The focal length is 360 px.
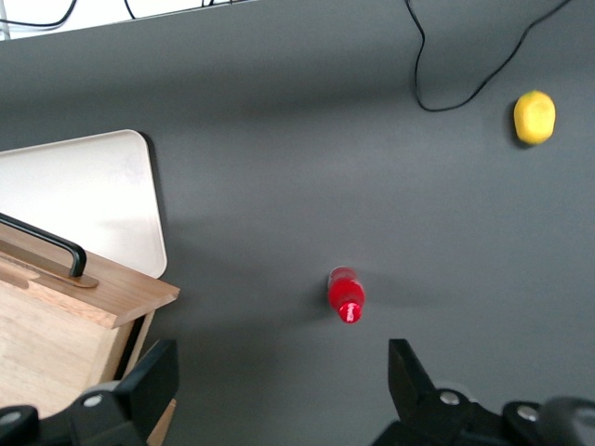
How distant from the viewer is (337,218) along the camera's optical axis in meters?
0.618

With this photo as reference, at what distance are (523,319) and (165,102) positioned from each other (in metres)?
0.725

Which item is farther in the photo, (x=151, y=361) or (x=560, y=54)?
(x=560, y=54)

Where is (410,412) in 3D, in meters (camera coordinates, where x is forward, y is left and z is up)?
(0.108, -0.033, -0.057)

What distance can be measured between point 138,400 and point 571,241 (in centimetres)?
70.4

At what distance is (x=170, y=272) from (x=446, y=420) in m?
0.615

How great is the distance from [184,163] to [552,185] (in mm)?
629

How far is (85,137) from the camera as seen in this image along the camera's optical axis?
2.072 ft

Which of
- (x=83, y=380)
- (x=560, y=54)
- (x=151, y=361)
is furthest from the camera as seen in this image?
(x=560, y=54)

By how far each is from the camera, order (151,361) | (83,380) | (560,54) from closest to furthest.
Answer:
(151,361), (83,380), (560,54)

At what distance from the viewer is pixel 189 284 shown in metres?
0.638

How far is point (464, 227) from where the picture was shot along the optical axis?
1.994ft

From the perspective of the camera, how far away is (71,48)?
0.626 metres

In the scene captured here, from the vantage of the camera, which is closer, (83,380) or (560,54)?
(83,380)

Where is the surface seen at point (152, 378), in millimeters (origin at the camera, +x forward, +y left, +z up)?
(118, 50, -52)

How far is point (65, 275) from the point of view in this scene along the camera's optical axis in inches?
14.52

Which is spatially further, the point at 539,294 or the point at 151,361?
the point at 539,294

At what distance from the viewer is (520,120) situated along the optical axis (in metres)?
0.569

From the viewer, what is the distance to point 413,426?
82 millimetres

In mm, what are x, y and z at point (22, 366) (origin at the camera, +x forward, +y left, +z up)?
(439, 345, -178)

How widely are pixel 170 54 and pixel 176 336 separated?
1.639 feet

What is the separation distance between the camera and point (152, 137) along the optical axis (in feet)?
2.058

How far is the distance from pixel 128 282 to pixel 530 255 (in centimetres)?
62.2
